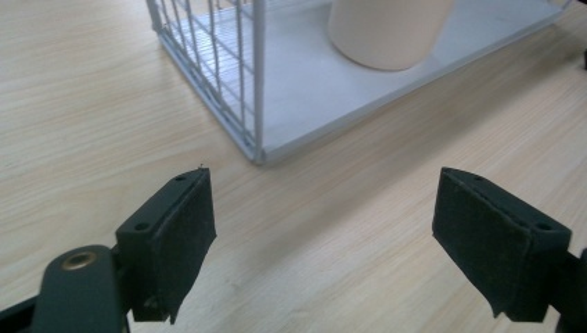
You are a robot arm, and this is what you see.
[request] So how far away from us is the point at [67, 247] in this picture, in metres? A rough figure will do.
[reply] around 0.15 metres
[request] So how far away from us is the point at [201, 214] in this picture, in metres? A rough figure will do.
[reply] around 0.09 metres
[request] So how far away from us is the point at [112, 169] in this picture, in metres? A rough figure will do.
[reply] around 0.17 metres
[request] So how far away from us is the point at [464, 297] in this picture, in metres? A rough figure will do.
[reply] around 0.15 metres
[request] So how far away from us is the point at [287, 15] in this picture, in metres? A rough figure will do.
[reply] around 0.26 metres
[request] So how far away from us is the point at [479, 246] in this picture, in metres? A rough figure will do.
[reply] around 0.08 metres
